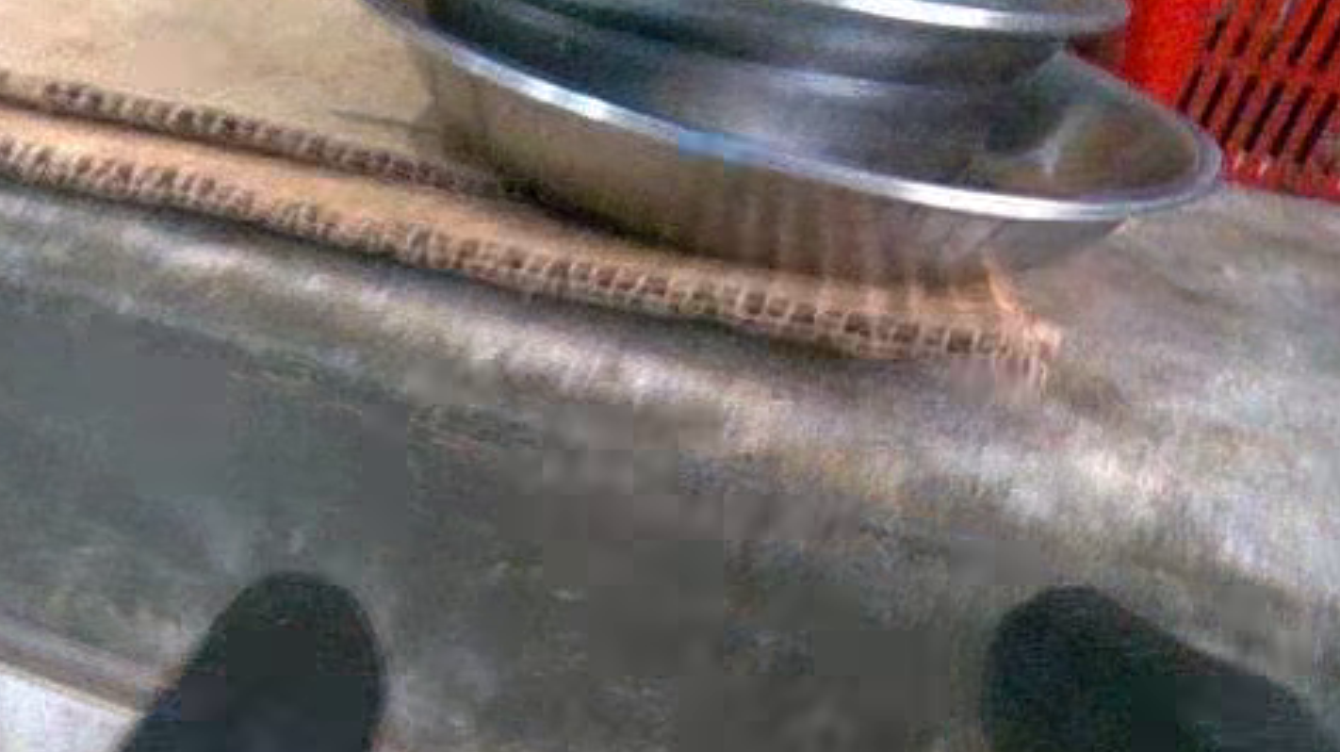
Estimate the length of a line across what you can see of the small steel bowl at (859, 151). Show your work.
Physical span ≈ 13.5 cm
Edges: (431, 83), (1179, 203)
Span in the image = √((1179 - 431)² + (203 - 83)²) = 758 px
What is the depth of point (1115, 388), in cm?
20.8
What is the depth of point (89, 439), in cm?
19.6
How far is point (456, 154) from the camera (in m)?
0.24
